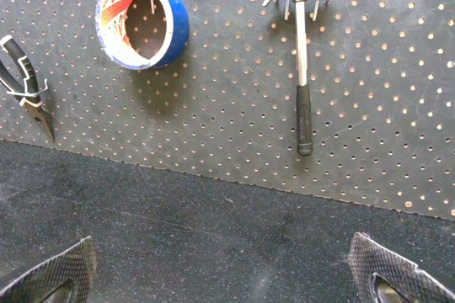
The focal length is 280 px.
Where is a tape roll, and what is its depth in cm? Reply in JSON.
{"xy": [115, 36], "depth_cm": 32.0}
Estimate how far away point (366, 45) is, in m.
0.281
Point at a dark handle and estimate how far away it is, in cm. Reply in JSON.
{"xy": [304, 135], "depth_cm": 32.4}
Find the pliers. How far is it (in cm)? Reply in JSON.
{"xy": [25, 93], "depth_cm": 38.1}
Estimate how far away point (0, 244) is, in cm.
28.7
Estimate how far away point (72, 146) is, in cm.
44.7
